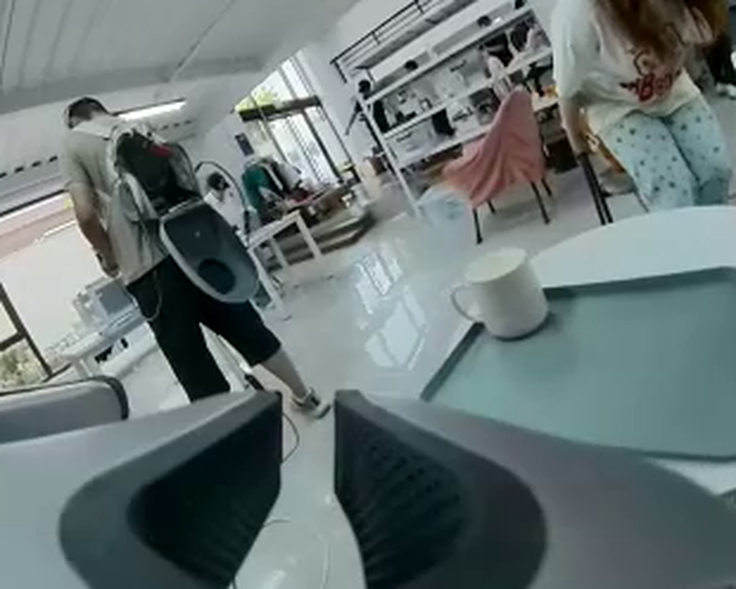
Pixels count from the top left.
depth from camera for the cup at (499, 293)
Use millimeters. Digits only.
430
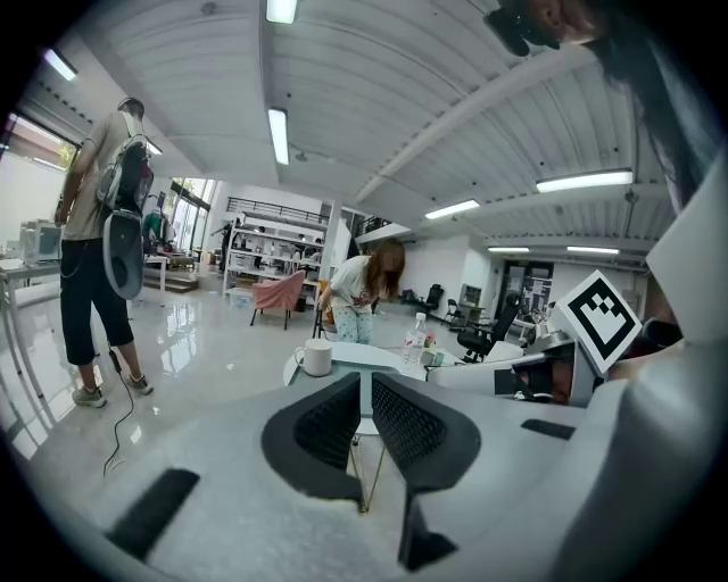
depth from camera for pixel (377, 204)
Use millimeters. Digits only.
4145
